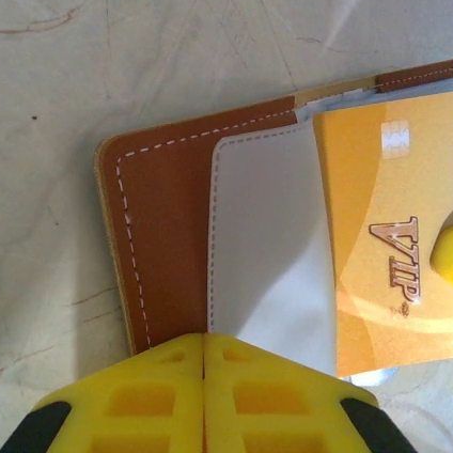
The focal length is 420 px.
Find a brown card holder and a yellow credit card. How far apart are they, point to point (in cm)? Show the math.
Brown card holder: pixel (152, 170), depth ≈ 8.4 cm
Yellow credit card: pixel (403, 161), depth ≈ 12.2 cm
Difference across the image ≈ 6.9 cm
Depth difference = 12.2 - 8.4 = 3.8 cm
Distance = √(difference across the image² + depth difference²) = √(6.9² + 3.8²) = 7.9 cm
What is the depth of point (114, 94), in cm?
7.9
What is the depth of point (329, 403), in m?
0.06
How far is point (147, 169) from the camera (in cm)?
8.4
